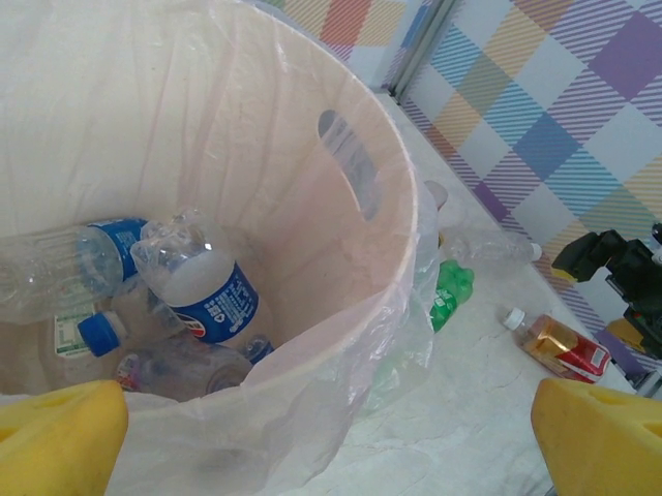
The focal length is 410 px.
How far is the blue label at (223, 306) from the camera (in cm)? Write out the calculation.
Actual span ≈ 5.4 cm
Opposite edges: (189, 330), (252, 287)
Span in the image = √((252 - 189)² + (330 - 287)²) = 76 px
Distance = focal length · actual span / span in the image = 410 · 5.4 / 76 = 29.1 cm
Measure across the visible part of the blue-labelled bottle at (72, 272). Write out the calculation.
Actual span ≈ 6.3 cm
Opposite edges: (65, 228), (78, 306)
Span in the image = √((78 - 65)² + (306 - 228)²) = 79 px
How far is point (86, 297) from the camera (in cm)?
32.5
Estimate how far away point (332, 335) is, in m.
0.14
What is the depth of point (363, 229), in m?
0.25
